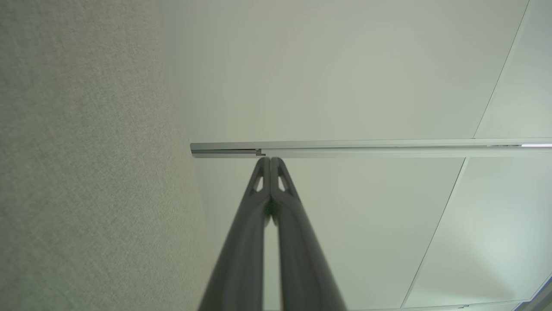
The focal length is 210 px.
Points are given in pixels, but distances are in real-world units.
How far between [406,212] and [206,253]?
85.7 centimetres

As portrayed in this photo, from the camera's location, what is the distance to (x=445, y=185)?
0.855 meters

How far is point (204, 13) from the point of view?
22.52 inches

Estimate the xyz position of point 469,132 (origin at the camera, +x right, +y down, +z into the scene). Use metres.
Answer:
(0.706, -0.054, 0.744)

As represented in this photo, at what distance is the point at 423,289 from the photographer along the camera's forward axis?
3.494 ft

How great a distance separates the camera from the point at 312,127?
0.732m

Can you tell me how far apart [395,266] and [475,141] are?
71.3 cm

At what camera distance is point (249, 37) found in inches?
23.70

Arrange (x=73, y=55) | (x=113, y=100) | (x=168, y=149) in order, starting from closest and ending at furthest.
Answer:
(x=73, y=55) → (x=113, y=100) → (x=168, y=149)

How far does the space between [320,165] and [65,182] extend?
0.730 meters

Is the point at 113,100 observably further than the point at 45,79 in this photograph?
Yes

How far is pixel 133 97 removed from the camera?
24.3 cm

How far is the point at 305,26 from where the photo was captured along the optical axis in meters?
0.592

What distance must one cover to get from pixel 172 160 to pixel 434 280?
1.374 metres

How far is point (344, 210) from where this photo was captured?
2.978 feet

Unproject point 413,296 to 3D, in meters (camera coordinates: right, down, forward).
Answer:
(0.743, 0.802, 1.091)

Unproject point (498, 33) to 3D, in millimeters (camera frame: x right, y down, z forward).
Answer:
(670, -339, 592)

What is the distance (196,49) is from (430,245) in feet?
4.366

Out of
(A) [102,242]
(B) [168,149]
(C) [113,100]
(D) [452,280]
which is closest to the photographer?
(A) [102,242]

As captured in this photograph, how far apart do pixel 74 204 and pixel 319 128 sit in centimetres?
66.2

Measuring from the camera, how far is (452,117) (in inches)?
28.21

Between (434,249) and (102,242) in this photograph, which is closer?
(102,242)

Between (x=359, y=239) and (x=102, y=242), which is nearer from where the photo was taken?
(x=102, y=242)
